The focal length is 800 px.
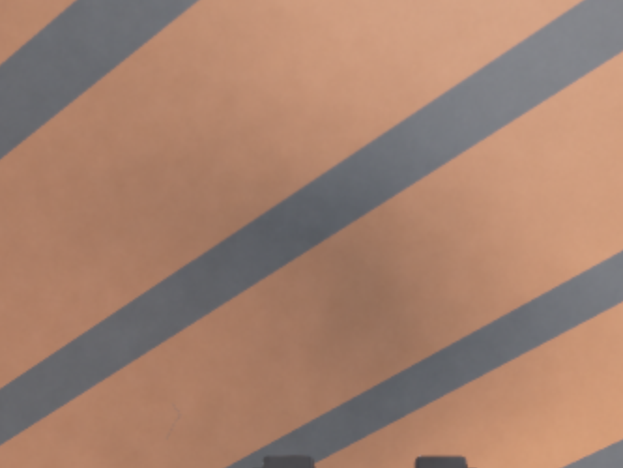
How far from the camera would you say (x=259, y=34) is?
9.2 cm

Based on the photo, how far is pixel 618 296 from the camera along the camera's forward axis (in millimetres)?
112

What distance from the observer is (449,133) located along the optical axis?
3.88 inches

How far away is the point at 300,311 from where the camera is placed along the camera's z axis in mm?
115

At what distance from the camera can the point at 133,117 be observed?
0.099m

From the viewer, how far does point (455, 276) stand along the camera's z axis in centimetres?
11.1

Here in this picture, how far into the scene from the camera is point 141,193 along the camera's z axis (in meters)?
0.105
